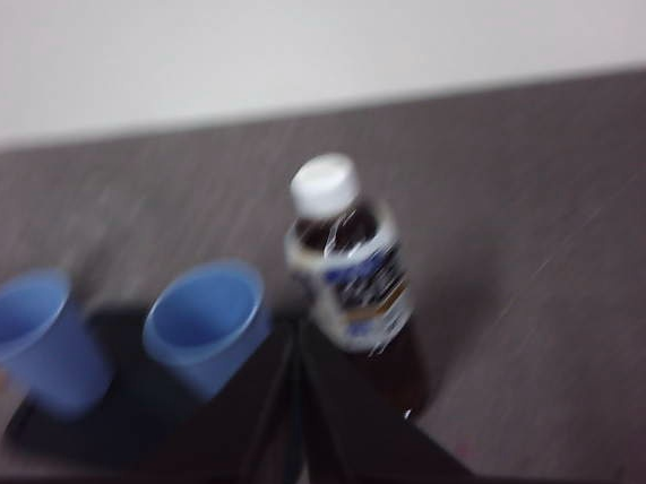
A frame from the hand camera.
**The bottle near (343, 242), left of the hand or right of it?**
right

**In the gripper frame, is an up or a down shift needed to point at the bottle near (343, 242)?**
Down

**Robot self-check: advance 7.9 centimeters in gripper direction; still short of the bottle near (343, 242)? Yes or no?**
Yes

